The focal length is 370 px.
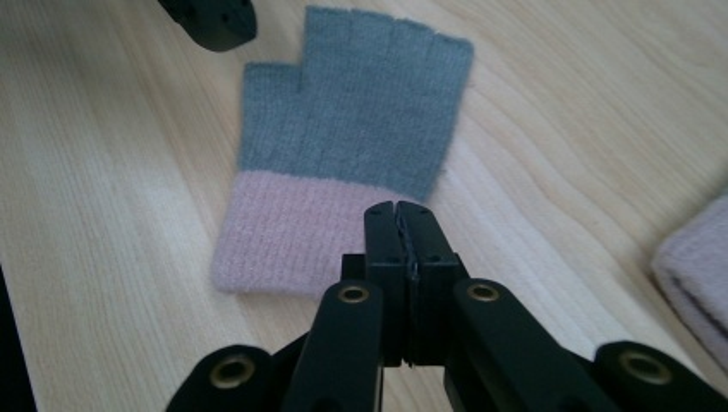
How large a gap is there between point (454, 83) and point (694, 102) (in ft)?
0.421

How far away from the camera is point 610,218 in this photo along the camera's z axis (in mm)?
172

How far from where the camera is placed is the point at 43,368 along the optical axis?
0.480ft

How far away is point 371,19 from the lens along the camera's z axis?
0.651 feet

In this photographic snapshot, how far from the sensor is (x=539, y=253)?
0.166m

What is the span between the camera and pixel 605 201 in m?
0.175

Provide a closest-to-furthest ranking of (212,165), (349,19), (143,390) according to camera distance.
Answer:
1. (143,390)
2. (212,165)
3. (349,19)

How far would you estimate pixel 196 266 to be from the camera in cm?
16.1

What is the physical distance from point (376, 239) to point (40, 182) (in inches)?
7.02

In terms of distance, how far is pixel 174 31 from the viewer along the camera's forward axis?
0.676ft

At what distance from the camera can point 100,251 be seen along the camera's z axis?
163mm

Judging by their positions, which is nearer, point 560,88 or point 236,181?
point 236,181

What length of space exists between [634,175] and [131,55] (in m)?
0.266

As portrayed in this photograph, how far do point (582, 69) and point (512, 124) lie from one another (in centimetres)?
5.7

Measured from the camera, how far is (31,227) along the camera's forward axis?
16.6cm

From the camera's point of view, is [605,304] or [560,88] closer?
[605,304]

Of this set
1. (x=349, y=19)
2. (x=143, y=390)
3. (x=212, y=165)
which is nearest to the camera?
(x=143, y=390)

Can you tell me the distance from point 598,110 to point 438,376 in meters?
0.156

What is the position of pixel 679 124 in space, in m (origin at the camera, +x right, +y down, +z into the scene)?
(0.162, -0.042, 0.190)

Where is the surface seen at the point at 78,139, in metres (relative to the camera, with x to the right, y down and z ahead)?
(-0.140, -0.032, 0.182)

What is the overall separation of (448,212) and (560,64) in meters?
0.110

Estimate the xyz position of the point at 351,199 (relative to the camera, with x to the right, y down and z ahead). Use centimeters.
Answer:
(-0.5, -0.2, 15.9)
